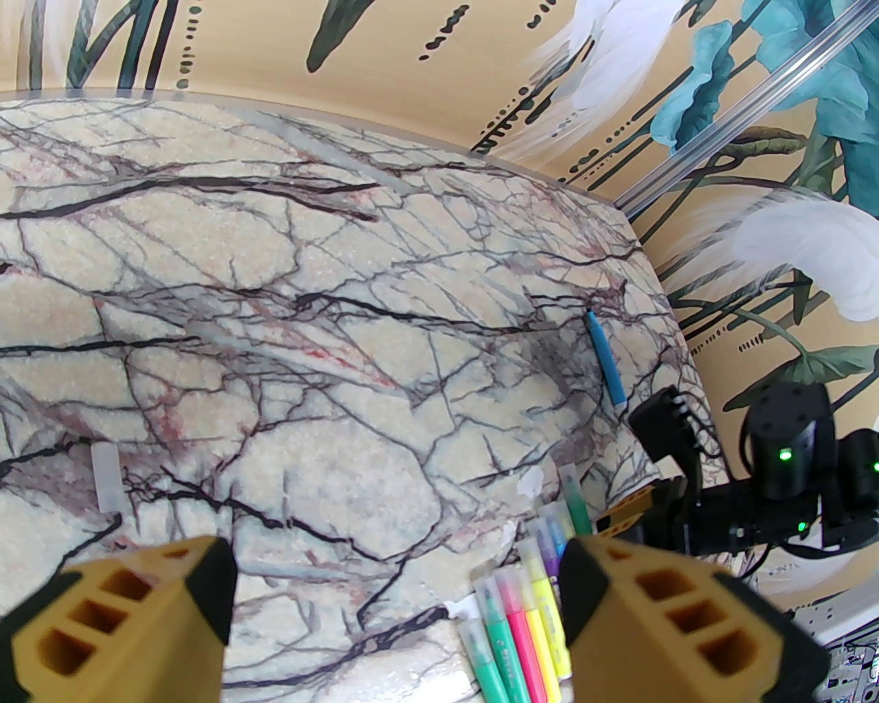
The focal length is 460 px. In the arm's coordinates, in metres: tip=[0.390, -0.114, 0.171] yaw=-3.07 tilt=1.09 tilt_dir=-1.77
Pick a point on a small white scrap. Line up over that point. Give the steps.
Small white scrap: pixel (105, 455)
Where the gripper would land: (236, 563)
Error right in the image ≈ -0.078 m
Error up in the image ≈ 0.043 m
Image right, in the arm's axes = (cos(yaw), sin(yaw)) = (cos(-3.07), sin(-3.07)) = (-0.997, -0.072)
Image up, in the arm's axes = (-sin(yaw), cos(yaw)) = (0.072, -0.997)
Move = error right × image right + error up × image up = -0.078 × (-0.997, -0.072) + 0.043 × (0.072, -0.997) = (0.081, -0.037) m
New position = tip + move = (0.390, -0.114) + (0.081, -0.037) = (0.471, -0.151) m
Distance to move = √(0.081² + (-0.037)²) = 0.089 m
Lined up to begin with (within 0.02 m)? 0.089 ≥ 0.02, so no
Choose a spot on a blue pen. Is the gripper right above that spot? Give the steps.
Blue pen: pixel (606, 357)
Where the gripper would land: (236, 563)
Error right in the image ≈ 0.363 m
Error up in the image ≈ 0.213 m
Image right, in the arm's axes = (cos(yaw), sin(yaw)) = (cos(-3.07), sin(-3.07)) = (-0.997, -0.072)
Image up, in the arm's axes = (-sin(yaw), cos(yaw)) = (0.072, -0.997)
Move = error right × image right + error up × image up = 0.363 × (-0.997, -0.072) + 0.213 × (0.072, -0.997) = (-0.347, -0.238) m
New position = tip + move = (0.390, -0.114) + (-0.347, -0.238) = (0.043, -0.352) m
Distance to move = √((-0.347)² + (-0.238)²) = 0.421 m
Lined up (within 0.02 m)? 0.421 ≥ 0.02, so no
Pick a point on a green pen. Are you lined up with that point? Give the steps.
Green pen: pixel (489, 601)
Where the gripper would land: (236, 563)
Error right in the image ≈ 0.166 m
Error up in the image ≈ -0.024 m
Image right, in the arm's axes = (cos(yaw), sin(yaw)) = (cos(-3.07), sin(-3.07)) = (-0.997, -0.072)
Image up, in the arm's axes = (-sin(yaw), cos(yaw)) = (0.072, -0.997)
Move = error right × image right + error up × image up = 0.166 × (-0.997, -0.072) + (-0.024) × (0.072, -0.997) = (-0.167, 0.012) m
New position = tip + move = (0.390, -0.114) + (-0.167, 0.012) = (0.223, -0.102) m
Distance to move = √((-0.167)² + 0.012²) = 0.167 m
Lined up (within 0.02 m)? 0.167 ≥ 0.02, so no
